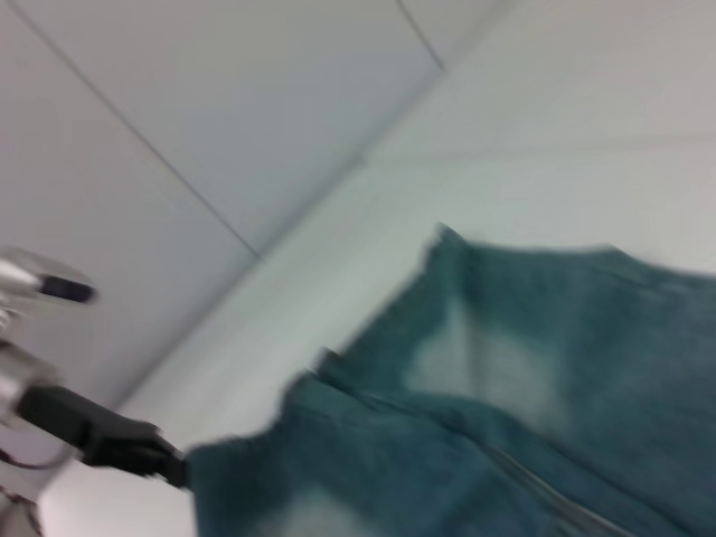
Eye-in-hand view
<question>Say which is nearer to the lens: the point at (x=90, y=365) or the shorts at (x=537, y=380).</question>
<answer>shorts at (x=537, y=380)</answer>
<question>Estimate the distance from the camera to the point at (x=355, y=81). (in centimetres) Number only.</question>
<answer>95.3</answer>
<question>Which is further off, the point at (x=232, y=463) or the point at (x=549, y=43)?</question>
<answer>point at (x=549, y=43)</answer>
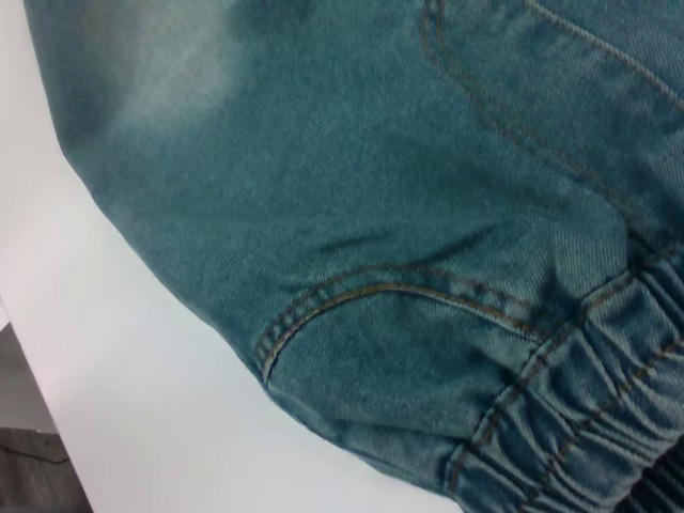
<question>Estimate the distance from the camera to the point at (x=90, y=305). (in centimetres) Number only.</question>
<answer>34.1</answer>
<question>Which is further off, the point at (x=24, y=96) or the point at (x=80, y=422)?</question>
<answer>point at (x=24, y=96)</answer>
